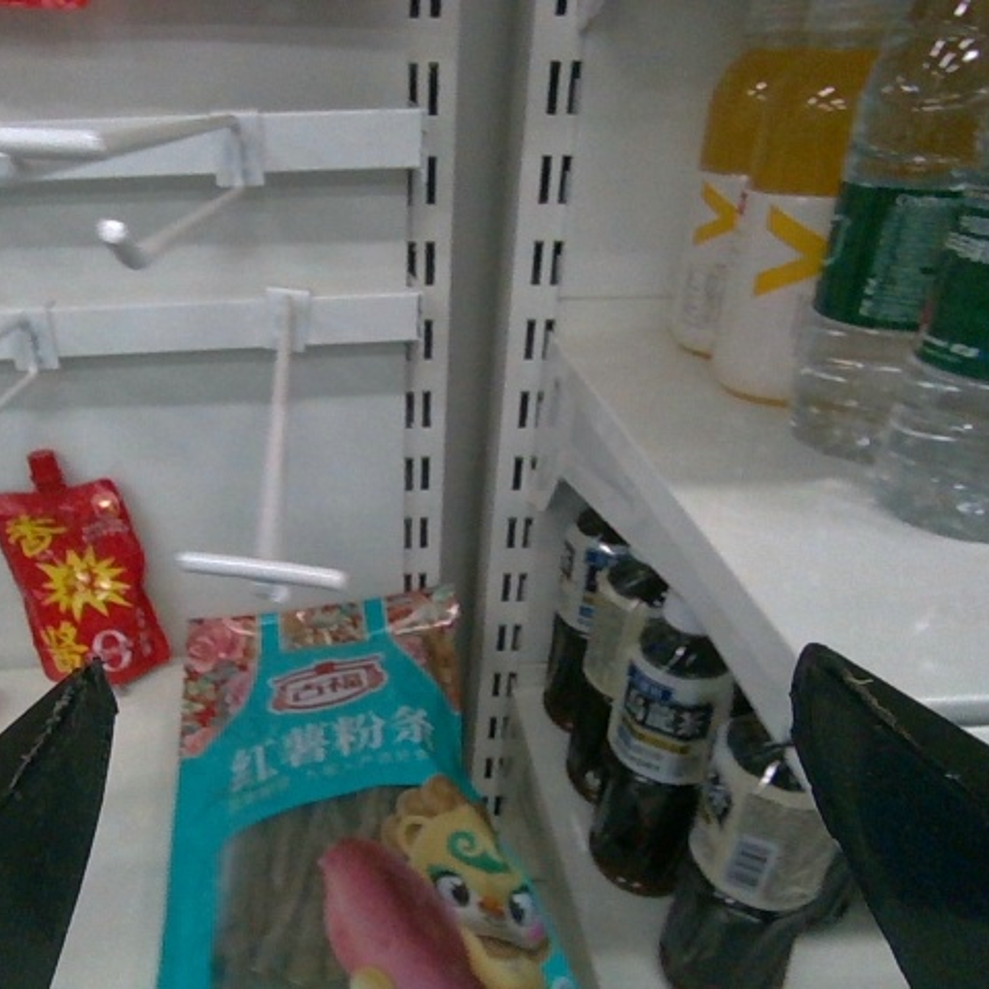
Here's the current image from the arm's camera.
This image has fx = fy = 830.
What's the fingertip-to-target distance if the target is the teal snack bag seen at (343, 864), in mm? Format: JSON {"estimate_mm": 345}
